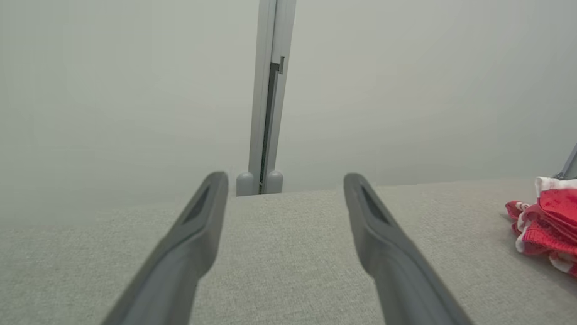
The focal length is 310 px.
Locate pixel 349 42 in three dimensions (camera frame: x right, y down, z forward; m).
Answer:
(0.127, -0.253, 0.646)

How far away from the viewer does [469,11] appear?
681mm

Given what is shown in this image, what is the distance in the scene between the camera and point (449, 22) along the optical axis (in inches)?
26.89

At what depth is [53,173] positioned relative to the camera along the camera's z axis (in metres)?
0.606

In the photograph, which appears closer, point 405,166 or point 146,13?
point 146,13

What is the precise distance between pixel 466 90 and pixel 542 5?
267 millimetres

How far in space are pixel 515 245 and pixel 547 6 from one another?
720 millimetres

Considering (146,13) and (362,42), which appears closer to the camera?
(146,13)

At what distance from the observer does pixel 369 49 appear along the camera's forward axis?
26.16 inches

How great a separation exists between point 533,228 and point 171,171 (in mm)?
624

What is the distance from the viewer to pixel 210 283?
10.38 inches

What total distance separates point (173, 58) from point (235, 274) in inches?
17.56

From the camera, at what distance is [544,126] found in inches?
36.05

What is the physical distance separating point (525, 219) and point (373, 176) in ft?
1.594

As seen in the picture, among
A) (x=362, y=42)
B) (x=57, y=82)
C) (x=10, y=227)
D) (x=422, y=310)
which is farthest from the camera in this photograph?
(x=362, y=42)

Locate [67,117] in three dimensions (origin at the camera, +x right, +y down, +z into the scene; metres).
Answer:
(-0.407, -0.082, 0.568)

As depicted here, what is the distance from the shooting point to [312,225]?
0.355 meters

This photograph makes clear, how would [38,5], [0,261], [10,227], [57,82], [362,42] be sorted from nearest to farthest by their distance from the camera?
[0,261] → [10,227] → [38,5] → [57,82] → [362,42]

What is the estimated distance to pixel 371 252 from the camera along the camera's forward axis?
0.080m

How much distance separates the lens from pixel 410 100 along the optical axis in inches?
29.54

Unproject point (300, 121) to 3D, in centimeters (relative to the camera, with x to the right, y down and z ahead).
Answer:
(2.7, -9.4, 70.1)

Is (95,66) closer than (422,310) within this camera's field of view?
No

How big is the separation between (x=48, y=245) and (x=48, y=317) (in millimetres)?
98
